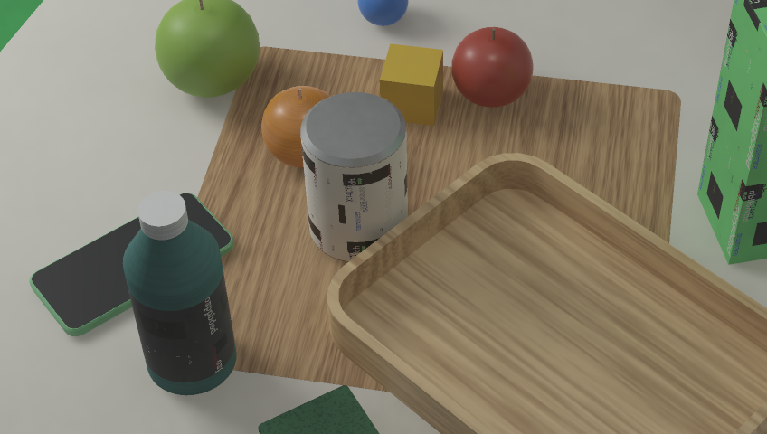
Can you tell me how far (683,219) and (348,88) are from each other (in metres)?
0.294

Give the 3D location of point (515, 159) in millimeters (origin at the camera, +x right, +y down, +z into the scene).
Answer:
(99, -43, 1149)

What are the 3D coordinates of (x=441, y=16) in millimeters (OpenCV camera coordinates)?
(50, -171, 1311)

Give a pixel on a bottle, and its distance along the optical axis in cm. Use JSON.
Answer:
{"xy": [179, 298], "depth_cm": 97.8}

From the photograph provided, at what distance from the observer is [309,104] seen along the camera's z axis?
3.807 ft

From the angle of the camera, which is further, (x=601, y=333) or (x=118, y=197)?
(x=118, y=197)

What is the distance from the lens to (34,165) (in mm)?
1206

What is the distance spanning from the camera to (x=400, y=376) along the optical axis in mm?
1027

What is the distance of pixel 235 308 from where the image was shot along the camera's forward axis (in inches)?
43.52

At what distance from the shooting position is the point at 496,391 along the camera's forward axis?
41.25 inches

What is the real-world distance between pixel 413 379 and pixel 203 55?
335mm

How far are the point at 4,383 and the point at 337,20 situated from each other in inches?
17.21

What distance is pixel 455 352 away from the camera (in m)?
1.071

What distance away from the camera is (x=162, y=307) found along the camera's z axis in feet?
3.229

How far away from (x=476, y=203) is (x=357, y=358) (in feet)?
0.565

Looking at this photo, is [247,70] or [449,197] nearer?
[449,197]

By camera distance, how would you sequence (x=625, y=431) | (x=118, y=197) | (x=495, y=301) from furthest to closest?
1. (x=118, y=197)
2. (x=495, y=301)
3. (x=625, y=431)

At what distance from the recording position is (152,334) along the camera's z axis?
3.317 feet
